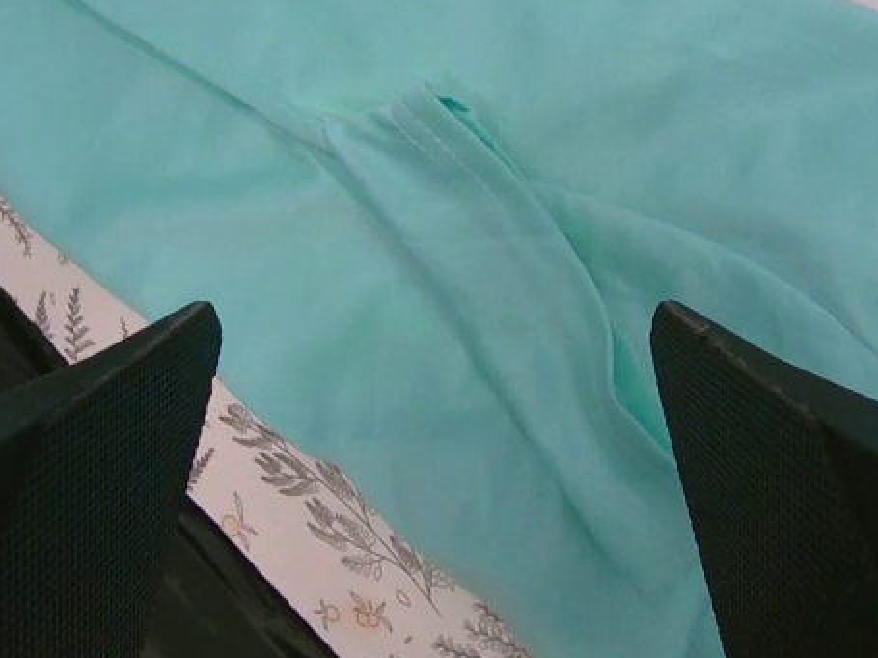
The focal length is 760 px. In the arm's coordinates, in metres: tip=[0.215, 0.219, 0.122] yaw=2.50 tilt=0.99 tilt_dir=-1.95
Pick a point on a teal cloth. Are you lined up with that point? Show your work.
Teal cloth: pixel (317, 66)
Going straight down, the gripper lands at: (561, 299)
Offset right in the image ≈ -0.092 m
Offset up in the image ≈ 0.087 m
Image right, in the arm's axes = (cos(yaw), sin(yaw)) = (cos(2.50), sin(2.50)) = (-0.801, 0.598)
Image up, in the arm's axes = (-sin(yaw), cos(yaw)) = (-0.598, -0.801)
Move = offset right × image right + offset up × image up = -0.092 × (-0.801, 0.598) + 0.087 × (-0.598, -0.801) = (0.022, -0.125) m
Goal = tip + move = (0.215, 0.219) + (0.022, -0.125) = (0.237, 0.094) m
Distance to move = √(0.022² + (-0.125)²) = 0.127 m
Lined up (within 0.02 m)? 0.127 ≥ 0.02, so no
